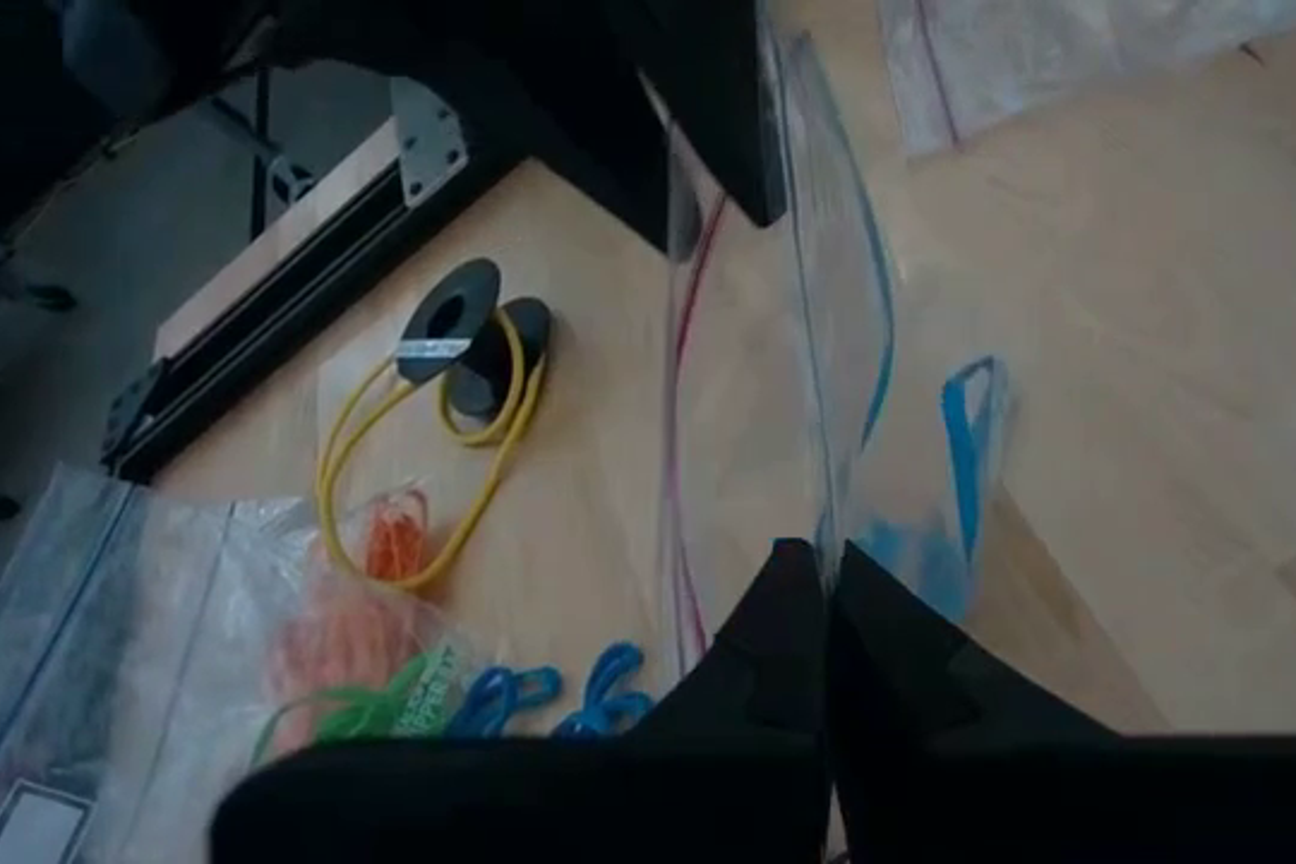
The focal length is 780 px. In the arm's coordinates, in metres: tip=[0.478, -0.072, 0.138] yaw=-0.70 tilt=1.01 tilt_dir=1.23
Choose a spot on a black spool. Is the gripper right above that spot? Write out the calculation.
Black spool: at (452, 346)
Where the gripper would land: (1042, 741)
Offset right in the picture ~ -0.207 m
Offset up in the picture ~ 0.176 m
Picture right, in the arm's axes = (cos(yaw), sin(yaw)) = (cos(-0.70), sin(-0.70)) = (0.765, -0.644)
Picture up, in the arm's axes = (-sin(yaw), cos(yaw)) = (0.644, 0.765)
Move = offset right * picture right + offset up * picture up = -0.207 * (0.765, -0.644) + 0.176 * (0.644, 0.765) = (-0.045, 0.268) m
Target = tip + move = (0.478, -0.072) + (-0.045, 0.268) = (0.433, 0.196) m
Length of the move = sqrt((-0.045)**2 + 0.268**2) = 0.272 m
Lined up (within 0.02 m)? 0.272 >= 0.02, so no
